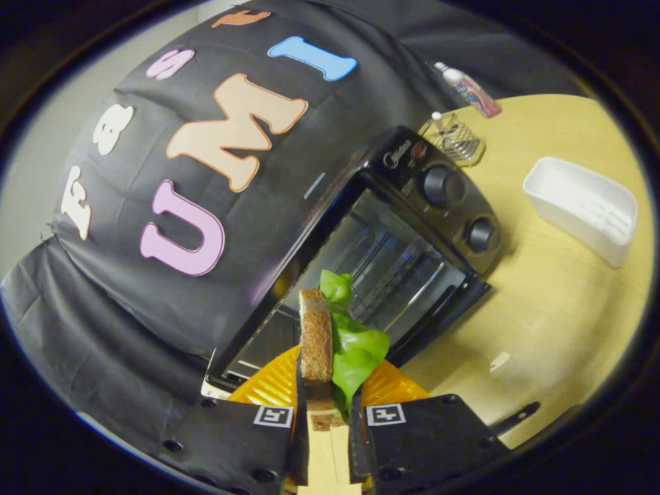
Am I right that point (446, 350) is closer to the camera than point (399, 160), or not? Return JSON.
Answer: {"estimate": false}
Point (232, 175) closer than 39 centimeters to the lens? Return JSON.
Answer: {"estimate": false}
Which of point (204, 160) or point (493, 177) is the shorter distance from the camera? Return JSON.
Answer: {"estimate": "point (493, 177)"}
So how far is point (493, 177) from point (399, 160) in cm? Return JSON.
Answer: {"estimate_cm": 25.5}
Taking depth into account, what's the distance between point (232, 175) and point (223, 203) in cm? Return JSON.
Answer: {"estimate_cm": 9.6}
